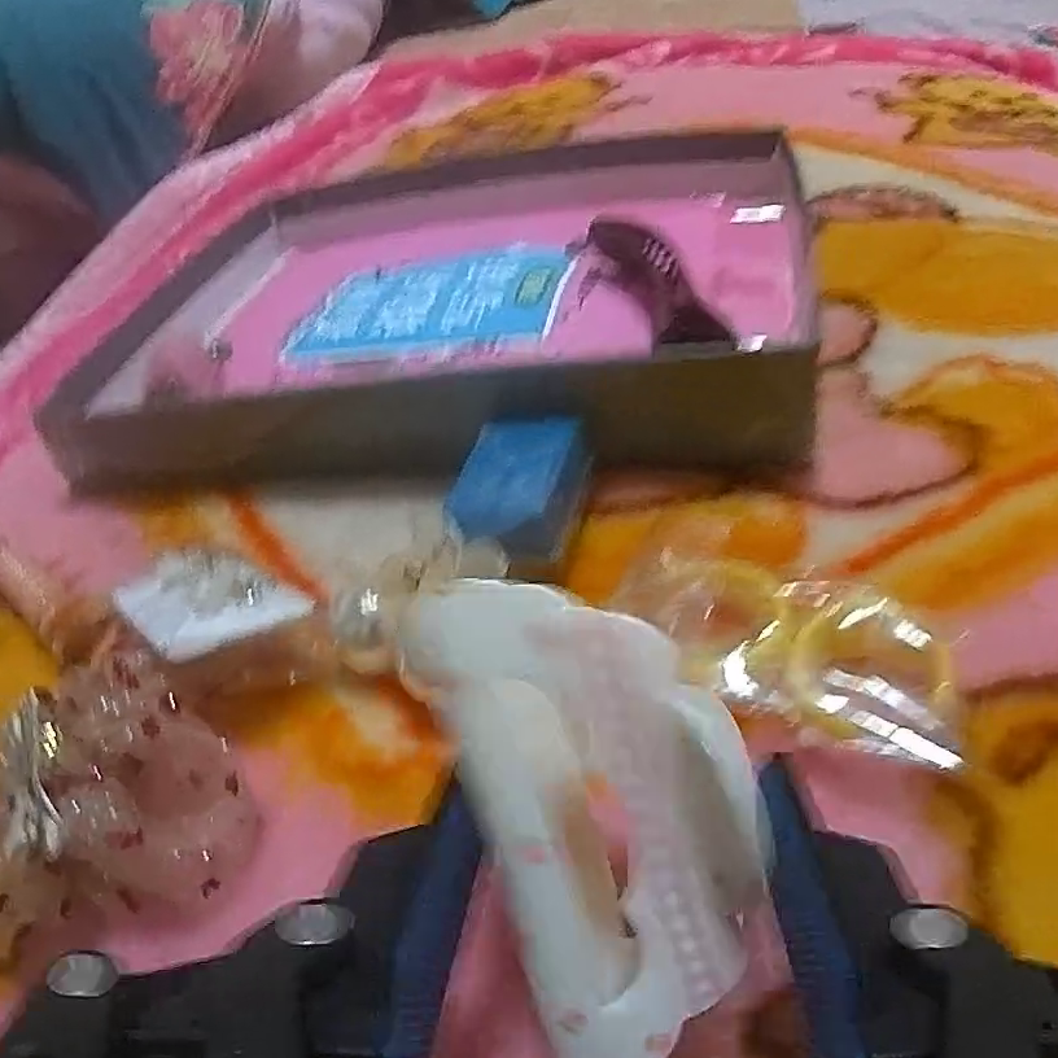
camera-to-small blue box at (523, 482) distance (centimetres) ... 20.2
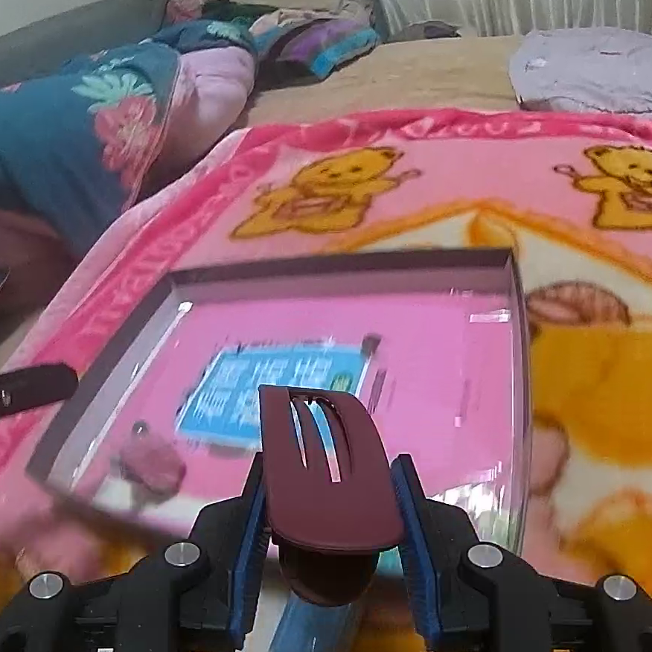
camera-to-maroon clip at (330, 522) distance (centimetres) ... 8.8
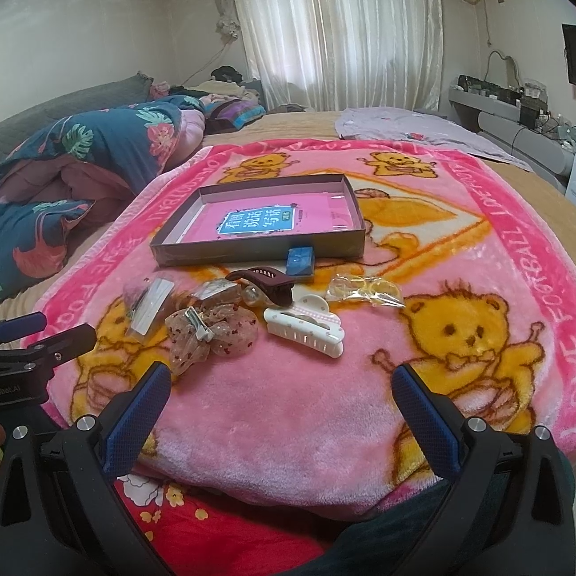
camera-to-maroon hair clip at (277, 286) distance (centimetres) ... 24.7
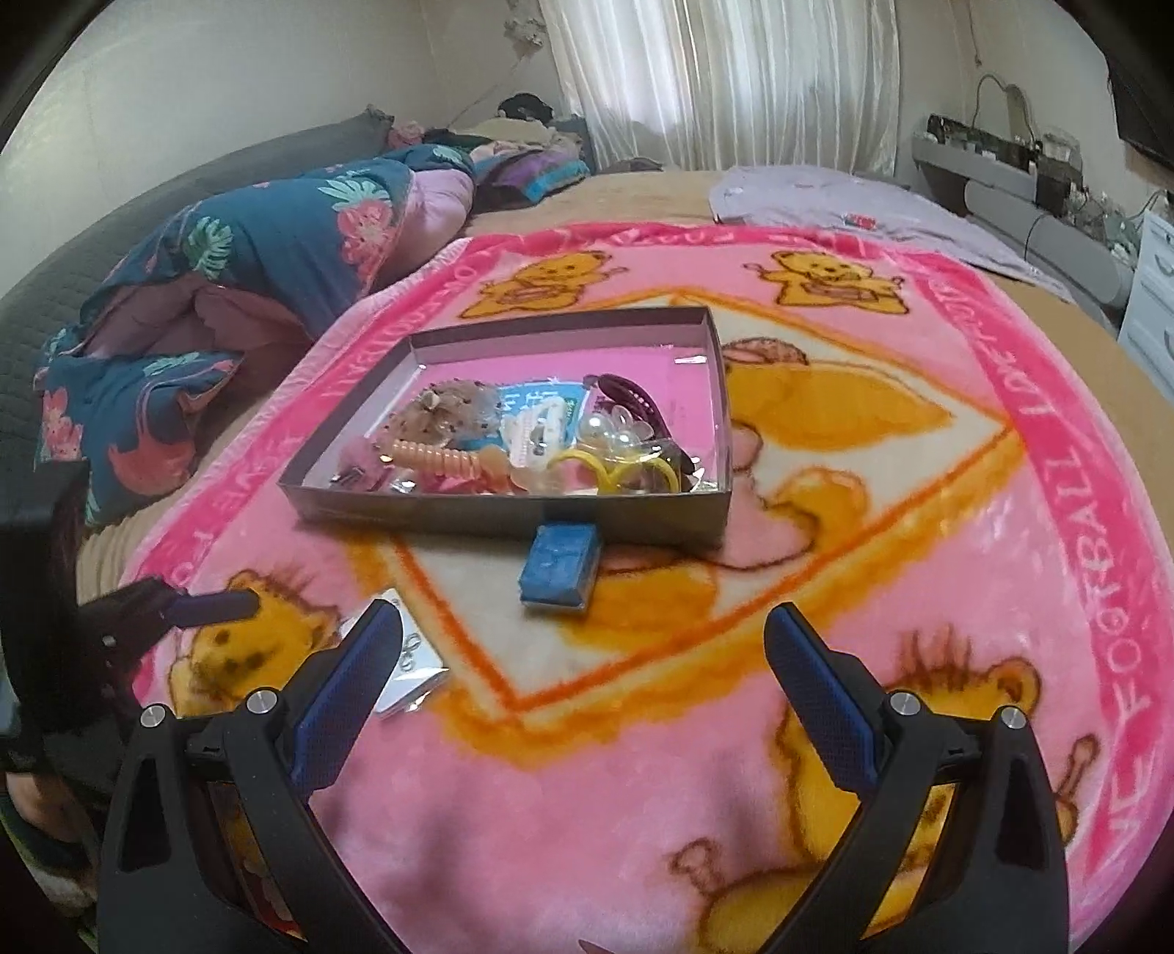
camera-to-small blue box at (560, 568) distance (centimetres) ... 20.7
